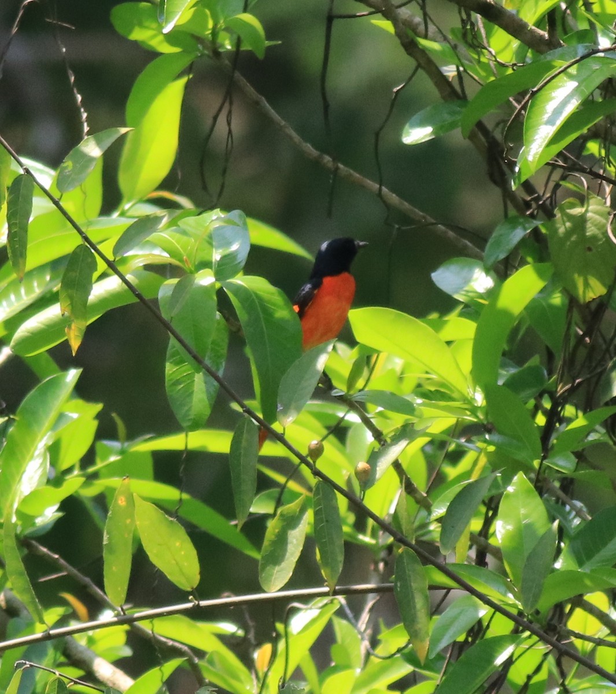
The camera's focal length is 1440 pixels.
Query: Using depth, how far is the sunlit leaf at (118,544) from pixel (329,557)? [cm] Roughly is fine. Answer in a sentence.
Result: The straight-line distance between the sunlit leaf at (118,544) and pixel (329,557) is 16 cm.
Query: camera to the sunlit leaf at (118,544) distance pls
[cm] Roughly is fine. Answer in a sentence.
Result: The depth of the sunlit leaf at (118,544) is 104 cm.
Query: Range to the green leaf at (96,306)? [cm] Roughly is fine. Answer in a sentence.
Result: In camera coordinates, the green leaf at (96,306) has a depth of 114 cm.
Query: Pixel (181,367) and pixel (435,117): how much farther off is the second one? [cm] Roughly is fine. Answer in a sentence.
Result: The range offset of pixel (435,117) beyond pixel (181,367) is 19 cm.
